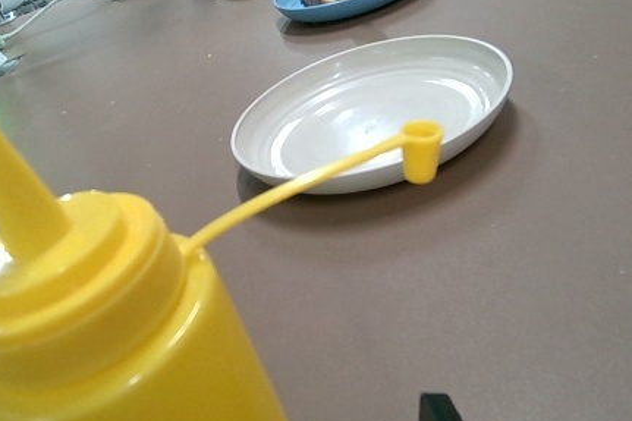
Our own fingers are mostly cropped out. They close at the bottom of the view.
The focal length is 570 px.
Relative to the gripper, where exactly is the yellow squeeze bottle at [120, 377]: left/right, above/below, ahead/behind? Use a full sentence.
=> I can touch the yellow squeeze bottle at [120, 377] with my fingertips by moving 1.6 cm left, 4.2 cm up and 7.5 cm back.
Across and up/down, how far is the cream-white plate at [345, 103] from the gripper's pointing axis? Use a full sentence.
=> The alignment correction needed for the cream-white plate at [345, 103] in the gripper's own frame is 5.3 cm right and 10.0 cm up.
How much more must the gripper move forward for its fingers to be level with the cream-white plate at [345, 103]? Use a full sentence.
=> The approach-axis offset between the TCP and the cream-white plate at [345, 103] is 29.9 cm.
